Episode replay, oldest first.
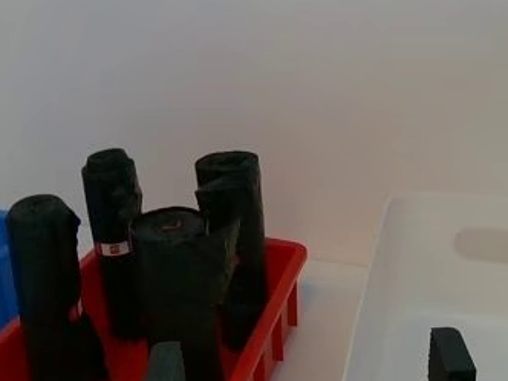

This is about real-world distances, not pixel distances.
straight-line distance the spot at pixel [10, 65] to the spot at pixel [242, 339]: 39.7 centimeters
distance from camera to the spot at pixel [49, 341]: 39.9 centimeters
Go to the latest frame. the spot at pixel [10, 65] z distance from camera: 65.6 centimeters
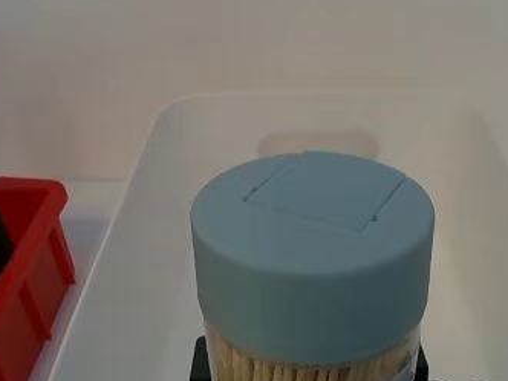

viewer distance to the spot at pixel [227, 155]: 39.8 centimeters
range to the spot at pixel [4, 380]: 32.8 centimeters
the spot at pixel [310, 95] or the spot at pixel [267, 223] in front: the spot at pixel [267, 223]
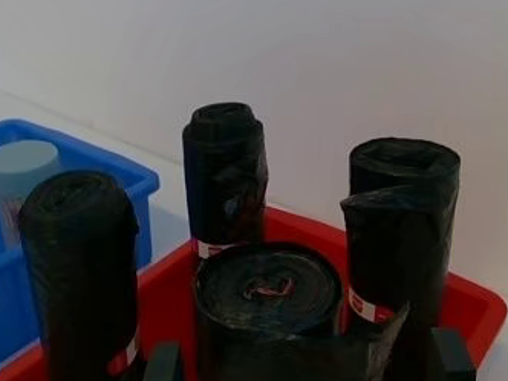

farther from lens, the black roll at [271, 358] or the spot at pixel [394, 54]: the spot at pixel [394, 54]
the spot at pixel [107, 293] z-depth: 23.4 centimeters
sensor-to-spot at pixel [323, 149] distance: 47.3 centimeters
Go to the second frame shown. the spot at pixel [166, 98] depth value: 45.8 centimeters
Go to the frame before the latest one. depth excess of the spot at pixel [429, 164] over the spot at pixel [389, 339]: 27.7 centimeters
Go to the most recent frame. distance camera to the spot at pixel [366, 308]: 27.9 centimeters
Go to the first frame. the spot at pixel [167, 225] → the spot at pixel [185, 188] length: 29.2 centimeters
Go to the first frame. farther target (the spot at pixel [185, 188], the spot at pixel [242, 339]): the spot at pixel [185, 188]
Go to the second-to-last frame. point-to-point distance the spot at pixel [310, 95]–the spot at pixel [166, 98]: 13.2 centimeters
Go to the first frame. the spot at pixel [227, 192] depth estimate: 43.0 centimeters
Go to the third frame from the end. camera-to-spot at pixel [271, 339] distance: 46.3 centimeters
